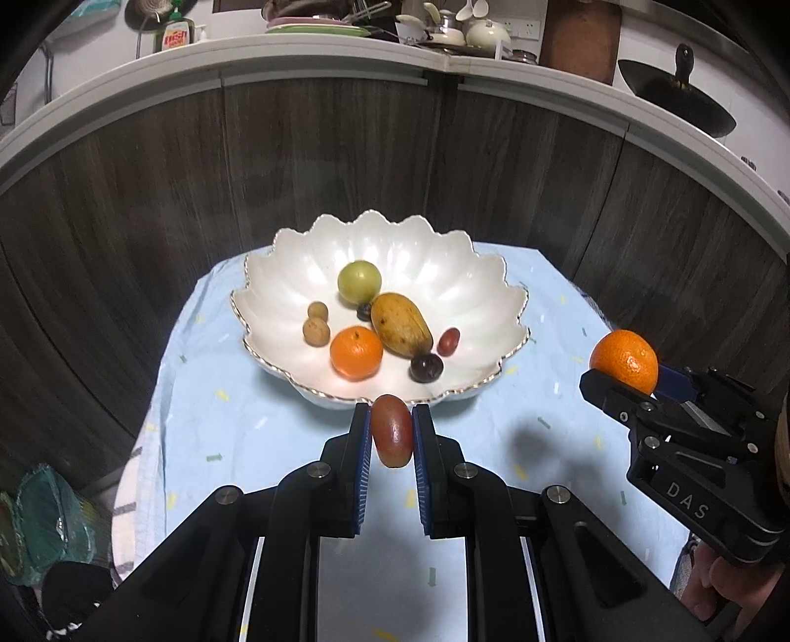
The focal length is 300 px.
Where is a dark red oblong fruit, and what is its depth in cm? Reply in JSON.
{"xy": [390, 418], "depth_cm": 11.3}
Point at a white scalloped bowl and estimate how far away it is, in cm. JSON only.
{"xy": [459, 288], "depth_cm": 35.4}
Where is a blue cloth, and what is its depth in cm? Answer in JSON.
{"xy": [223, 422], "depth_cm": 22.5}
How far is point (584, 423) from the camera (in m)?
0.25
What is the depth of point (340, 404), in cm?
19.2
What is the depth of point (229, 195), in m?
0.38
